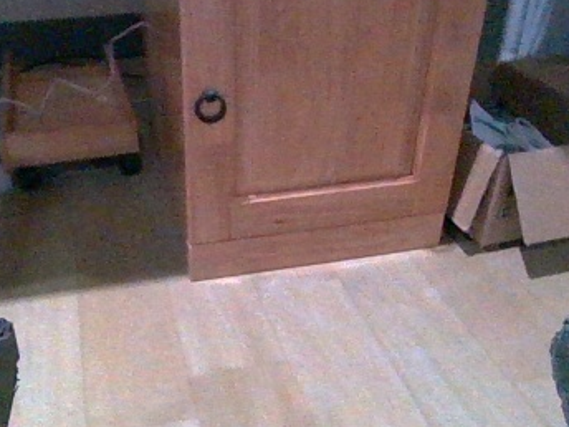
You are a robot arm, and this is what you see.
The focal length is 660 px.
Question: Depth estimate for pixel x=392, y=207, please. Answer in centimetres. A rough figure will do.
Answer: 98 centimetres

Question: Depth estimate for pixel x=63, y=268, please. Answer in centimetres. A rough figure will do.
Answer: 99 centimetres

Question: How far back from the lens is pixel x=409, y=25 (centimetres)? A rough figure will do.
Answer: 85 centimetres

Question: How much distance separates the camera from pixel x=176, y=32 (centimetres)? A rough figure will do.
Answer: 79 centimetres

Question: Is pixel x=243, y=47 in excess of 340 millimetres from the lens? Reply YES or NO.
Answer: YES

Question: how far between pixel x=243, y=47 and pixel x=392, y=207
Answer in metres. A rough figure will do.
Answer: 0.34 metres

